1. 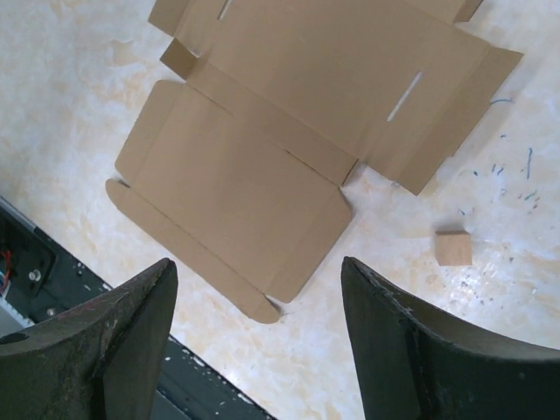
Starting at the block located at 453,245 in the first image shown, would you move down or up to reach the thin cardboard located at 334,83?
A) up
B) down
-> A
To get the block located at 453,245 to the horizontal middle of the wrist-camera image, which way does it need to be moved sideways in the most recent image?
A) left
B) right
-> A
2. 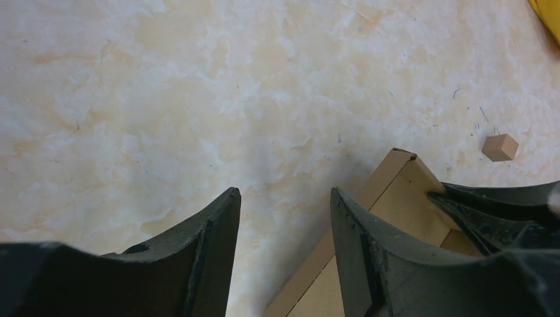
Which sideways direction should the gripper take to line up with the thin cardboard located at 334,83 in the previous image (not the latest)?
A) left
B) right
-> B
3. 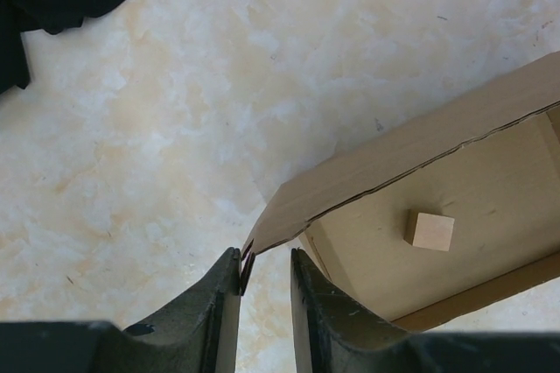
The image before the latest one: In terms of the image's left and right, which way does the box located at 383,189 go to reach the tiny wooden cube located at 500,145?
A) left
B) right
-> B
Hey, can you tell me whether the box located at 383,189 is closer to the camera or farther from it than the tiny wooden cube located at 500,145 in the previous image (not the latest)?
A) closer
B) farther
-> A
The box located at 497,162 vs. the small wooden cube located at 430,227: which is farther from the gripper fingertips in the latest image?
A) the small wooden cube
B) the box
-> B
